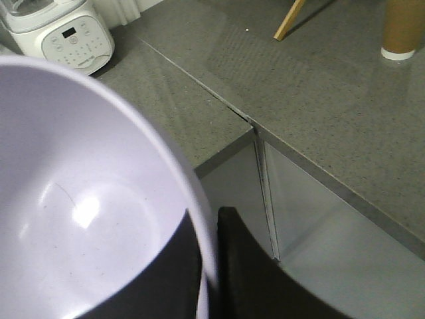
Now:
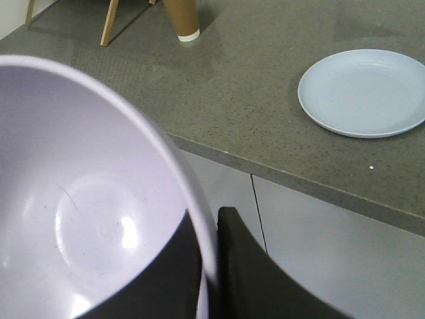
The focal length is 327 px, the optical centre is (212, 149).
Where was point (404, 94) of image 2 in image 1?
out of view
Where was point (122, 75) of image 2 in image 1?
[298, 86]
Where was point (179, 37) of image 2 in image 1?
[385, 52]
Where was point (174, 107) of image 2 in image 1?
[371, 158]
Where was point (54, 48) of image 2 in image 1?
[217, 29]
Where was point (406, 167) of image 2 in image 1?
out of view
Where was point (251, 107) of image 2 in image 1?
out of view
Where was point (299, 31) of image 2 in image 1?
out of view
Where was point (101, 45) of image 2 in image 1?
[275, 38]
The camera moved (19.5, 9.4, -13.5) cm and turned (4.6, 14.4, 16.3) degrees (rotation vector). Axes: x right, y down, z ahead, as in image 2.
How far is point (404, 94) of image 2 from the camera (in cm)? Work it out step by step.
Match in image 1: out of view, so can't triangulate
Estimated depth ≈ 57.4 cm
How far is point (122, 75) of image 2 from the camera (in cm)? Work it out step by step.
Match in image 1: (298, 86)
Lens distortion: small
Corrected for the turn = (298, 86) rotated by (-4.6, -14.4, -16.3) degrees = (198, 105)
Shift in x = 198 - 122 = 76 px
Pixels from centre = 198 - 212 = -14 px
Depth = (focal length * move right - pixels from centre * move ahead) / shift = (327 * 19.5 - (-14) * (-13.5)) / 76 = (6376.5 - 189) / 76 = 6187.5 / 76 = 81.4 cm
